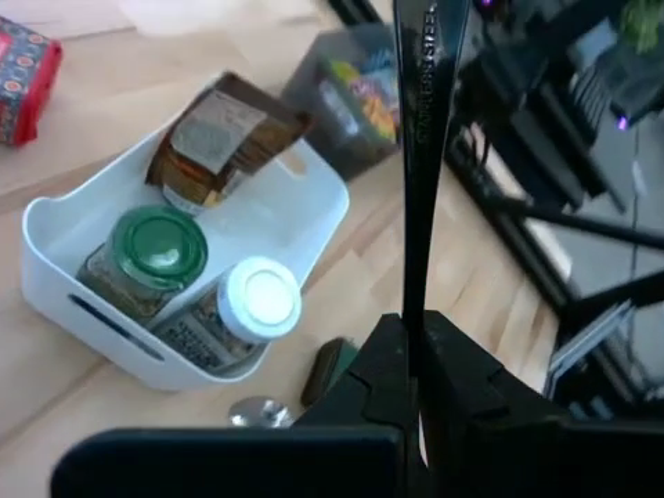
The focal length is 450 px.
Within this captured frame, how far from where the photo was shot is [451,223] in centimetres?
60.4

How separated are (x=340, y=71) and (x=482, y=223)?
338mm

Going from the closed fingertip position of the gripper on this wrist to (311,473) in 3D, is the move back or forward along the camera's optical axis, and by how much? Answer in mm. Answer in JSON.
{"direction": "back", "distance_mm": 72}

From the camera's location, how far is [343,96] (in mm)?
439

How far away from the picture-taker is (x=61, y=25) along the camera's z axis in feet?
1.188

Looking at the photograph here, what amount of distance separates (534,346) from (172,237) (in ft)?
1.806

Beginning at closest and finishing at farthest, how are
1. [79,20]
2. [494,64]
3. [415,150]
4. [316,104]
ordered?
1. [415,150]
2. [79,20]
3. [316,104]
4. [494,64]

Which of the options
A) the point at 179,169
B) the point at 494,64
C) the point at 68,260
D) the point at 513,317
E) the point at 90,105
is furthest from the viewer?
the point at 513,317

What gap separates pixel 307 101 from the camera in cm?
46.3

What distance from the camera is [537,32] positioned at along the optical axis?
0.522m

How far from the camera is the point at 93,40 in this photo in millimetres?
375

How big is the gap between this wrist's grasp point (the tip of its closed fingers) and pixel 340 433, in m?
0.075

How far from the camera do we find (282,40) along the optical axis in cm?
53.5

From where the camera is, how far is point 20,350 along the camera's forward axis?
260 millimetres

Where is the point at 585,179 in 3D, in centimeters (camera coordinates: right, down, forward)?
(59.1, -16.3, 100.1)

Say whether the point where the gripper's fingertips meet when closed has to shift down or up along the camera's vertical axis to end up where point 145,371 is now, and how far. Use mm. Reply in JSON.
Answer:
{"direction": "down", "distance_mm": 51}

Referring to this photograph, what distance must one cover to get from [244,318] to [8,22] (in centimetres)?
24.3

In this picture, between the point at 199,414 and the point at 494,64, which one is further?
the point at 494,64

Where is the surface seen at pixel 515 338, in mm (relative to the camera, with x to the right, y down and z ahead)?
(248, 121, 588)

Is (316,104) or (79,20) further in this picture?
(316,104)

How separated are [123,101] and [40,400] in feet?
0.754

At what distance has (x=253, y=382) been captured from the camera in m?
0.336

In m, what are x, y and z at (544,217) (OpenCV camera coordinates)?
(0.304, -0.045, 0.620)

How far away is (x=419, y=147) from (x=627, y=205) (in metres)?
1.130

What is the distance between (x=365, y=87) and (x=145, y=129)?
20.9 cm

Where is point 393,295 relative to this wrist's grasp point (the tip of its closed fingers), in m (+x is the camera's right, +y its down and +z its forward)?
(0.048, 0.029, 0.362)

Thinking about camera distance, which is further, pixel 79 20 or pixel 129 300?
pixel 79 20
